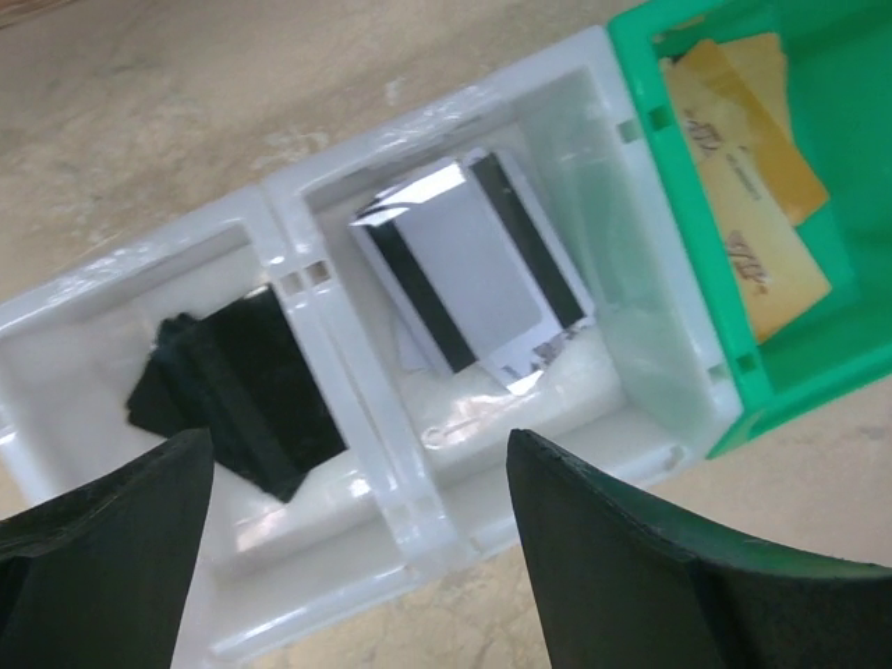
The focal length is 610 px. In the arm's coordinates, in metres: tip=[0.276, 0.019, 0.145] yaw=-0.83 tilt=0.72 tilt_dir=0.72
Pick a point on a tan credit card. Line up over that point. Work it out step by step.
Tan credit card: pixel (781, 279)
Going straight down, the gripper lands at: (359, 404)
Gap right in the picture ~ 0.196 m
Gap up in the picture ~ 0.043 m
Picture right, in the arm's axes = (cos(yaw), sin(yaw)) = (cos(-0.83), sin(-0.83)) = (0.675, -0.738)
Picture up, in the arm's axes = (-sin(yaw), cos(yaw)) = (0.738, 0.675)
Move = gap right * picture right + gap up * picture up = 0.196 * (0.675, -0.738) + 0.043 * (0.738, 0.675) = (0.164, -0.116) m
Target = tip + move = (0.276, 0.019) + (0.164, -0.116) = (0.440, -0.097) m
Length of the move = sqrt(0.164**2 + (-0.116)**2) = 0.201 m
Lined up before the move (within 0.02 m)? 0.201 >= 0.02, so no
